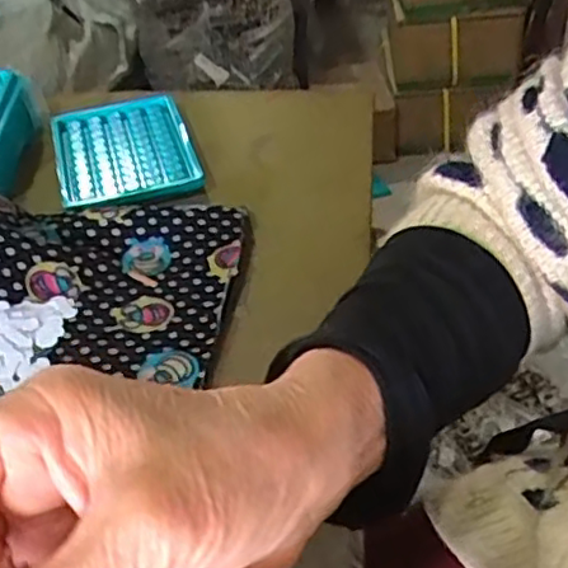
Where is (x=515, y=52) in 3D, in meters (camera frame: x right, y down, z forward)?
(0.546, -0.543, 1.812)

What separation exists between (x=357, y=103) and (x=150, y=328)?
29.2 cm

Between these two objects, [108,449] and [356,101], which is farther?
[356,101]

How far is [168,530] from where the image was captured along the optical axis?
17.5 centimetres

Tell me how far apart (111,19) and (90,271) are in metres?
1.402

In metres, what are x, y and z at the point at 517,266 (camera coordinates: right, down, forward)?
(0.103, -0.008, 0.333)

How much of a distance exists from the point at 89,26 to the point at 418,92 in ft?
2.470

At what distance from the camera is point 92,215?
1.615 feet

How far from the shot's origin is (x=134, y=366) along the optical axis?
1.319ft

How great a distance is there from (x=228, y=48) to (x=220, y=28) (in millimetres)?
48

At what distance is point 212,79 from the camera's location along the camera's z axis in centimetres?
161.8

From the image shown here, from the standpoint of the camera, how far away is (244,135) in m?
0.596

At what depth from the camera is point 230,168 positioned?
1.844 ft

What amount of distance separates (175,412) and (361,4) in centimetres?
270.1

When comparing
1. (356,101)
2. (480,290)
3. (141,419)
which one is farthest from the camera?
(356,101)

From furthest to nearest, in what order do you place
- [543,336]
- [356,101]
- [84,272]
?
[356,101], [84,272], [543,336]

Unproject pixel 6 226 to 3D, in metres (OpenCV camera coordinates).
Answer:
(-0.169, -0.034, 0.465)

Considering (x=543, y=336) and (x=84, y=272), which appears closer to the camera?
(x=543, y=336)

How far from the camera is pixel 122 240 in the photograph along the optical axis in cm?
48.1

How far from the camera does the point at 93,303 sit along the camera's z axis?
44.6 cm

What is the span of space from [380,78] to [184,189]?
1516 mm

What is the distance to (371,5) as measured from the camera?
106.35 inches

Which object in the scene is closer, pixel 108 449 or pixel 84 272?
pixel 108 449
